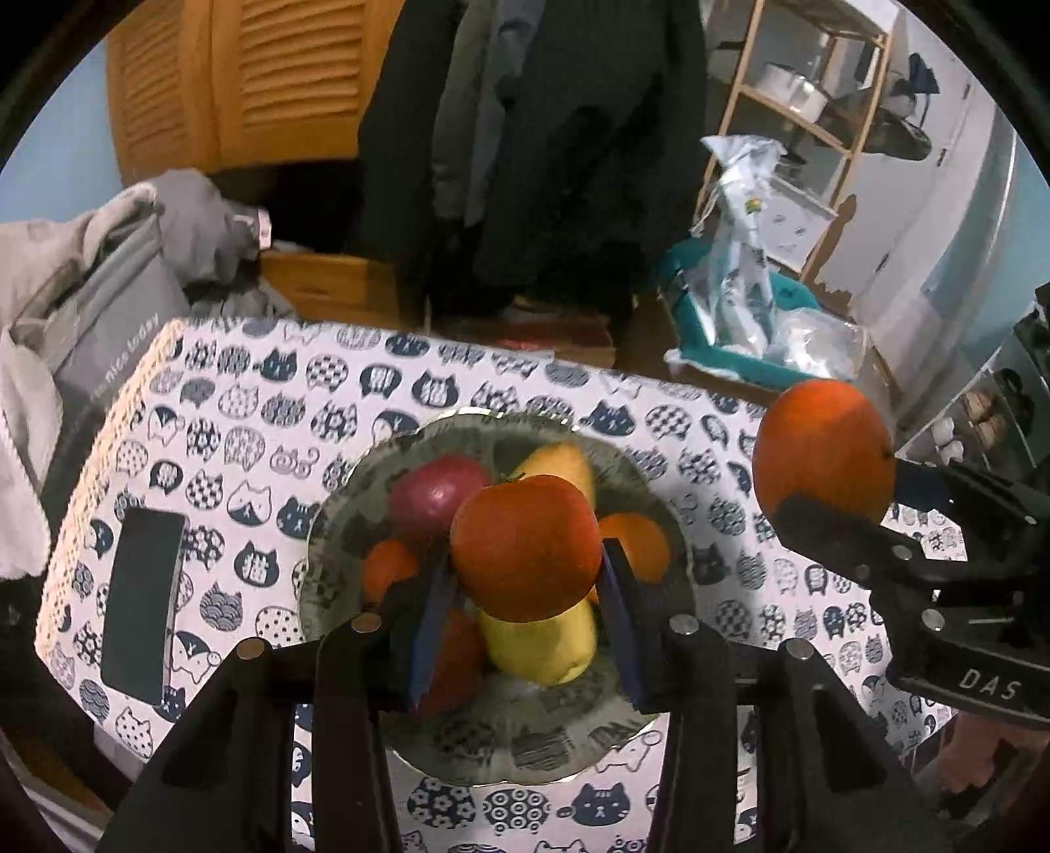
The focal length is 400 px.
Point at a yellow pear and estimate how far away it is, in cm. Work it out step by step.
Position in the image: (557, 464)
Opposite edges: (530, 455), (593, 483)
Span in pixels = sqrt((593 - 530)^2 + (483 - 455)^2) = 69 px
Real span ≈ 4.5 cm
Depth = focal length * real span / span in pixels = 400 * 4.5 / 69 = 26.1 cm
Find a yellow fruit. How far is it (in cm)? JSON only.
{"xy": [537, 647], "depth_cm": 19.3}
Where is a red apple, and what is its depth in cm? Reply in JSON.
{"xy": [440, 493], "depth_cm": 22.6}
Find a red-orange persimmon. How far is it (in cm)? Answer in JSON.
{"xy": [525, 548], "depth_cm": 9.7}
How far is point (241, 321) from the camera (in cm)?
32.9
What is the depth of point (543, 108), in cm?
32.4
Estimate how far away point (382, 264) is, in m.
0.648
